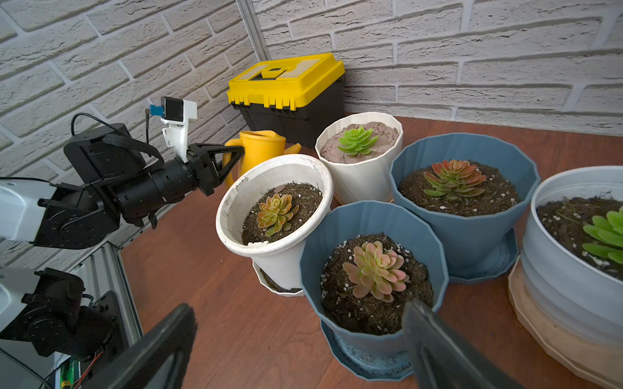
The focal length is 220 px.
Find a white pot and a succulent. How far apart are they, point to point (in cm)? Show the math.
White pot: pixel (275, 257), depth ≈ 26.2 cm
Succulent: pixel (377, 276), depth ≈ 21.8 cm
Difference in the image plane ≈ 10.7 cm
Depth difference = 26.2 − 21.8 = 4.4 cm
Distance = √(difference in the image plane² + depth difference²) = √(10.7² + 4.4²) = 11.6 cm
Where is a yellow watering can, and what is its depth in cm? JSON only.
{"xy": [262, 143], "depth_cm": 38.8}
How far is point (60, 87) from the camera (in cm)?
50.0
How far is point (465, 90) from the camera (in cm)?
48.5
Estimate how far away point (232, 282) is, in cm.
40.1
